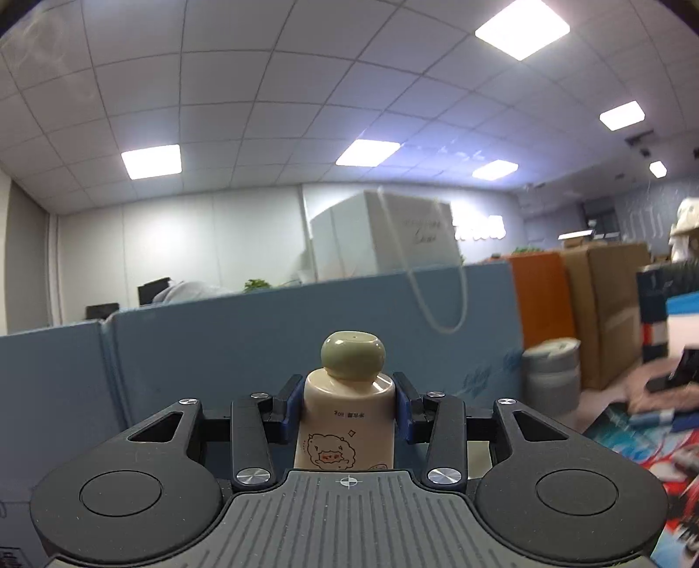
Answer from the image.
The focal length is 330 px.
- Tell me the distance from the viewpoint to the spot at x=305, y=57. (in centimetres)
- 171.6 centimetres
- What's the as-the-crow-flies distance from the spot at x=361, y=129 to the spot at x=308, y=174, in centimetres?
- 111.0 centimetres
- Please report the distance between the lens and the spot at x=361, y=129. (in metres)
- 2.921 metres
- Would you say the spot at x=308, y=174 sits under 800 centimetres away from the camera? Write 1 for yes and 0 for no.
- 1
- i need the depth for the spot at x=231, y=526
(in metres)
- 0.045 metres
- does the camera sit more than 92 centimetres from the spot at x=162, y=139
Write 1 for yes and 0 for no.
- 1
